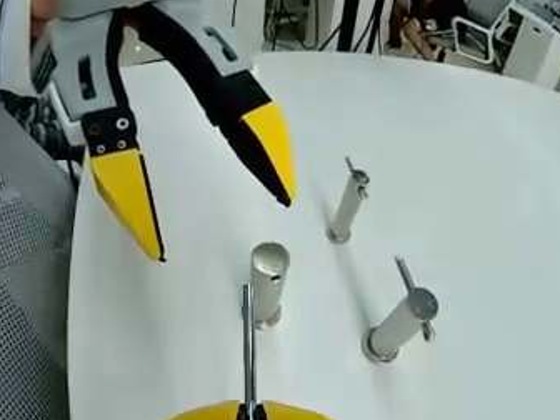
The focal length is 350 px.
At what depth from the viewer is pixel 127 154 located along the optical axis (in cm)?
13.3

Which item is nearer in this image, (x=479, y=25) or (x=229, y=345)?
(x=229, y=345)

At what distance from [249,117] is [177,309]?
131mm

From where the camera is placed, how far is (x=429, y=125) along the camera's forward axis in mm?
409

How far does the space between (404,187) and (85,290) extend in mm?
285

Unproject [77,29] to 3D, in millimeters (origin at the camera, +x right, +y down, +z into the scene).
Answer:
(-93, -91, 134)

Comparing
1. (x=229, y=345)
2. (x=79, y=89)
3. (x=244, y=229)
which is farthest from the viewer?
(x=244, y=229)

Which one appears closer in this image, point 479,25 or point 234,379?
point 234,379

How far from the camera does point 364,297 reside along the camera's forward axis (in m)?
0.238

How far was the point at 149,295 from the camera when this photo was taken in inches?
8.62

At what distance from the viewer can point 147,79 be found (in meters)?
0.414

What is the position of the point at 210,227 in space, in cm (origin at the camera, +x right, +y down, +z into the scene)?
(-5.2, 1.3, 26.3)

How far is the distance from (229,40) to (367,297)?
0.608 feet

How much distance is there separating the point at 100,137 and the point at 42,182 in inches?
6.76

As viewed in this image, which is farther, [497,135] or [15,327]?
[497,135]

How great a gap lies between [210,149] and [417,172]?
20.5cm

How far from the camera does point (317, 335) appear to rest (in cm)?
21.5

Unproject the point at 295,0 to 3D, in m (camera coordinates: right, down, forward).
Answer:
(0.157, -1.479, 2.190)

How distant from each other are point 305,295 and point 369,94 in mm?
309

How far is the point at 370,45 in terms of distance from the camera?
6.002 ft

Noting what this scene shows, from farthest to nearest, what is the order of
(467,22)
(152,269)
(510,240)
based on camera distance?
(467,22)
(510,240)
(152,269)

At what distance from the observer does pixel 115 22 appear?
0.147 m

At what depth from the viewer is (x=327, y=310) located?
22.8cm
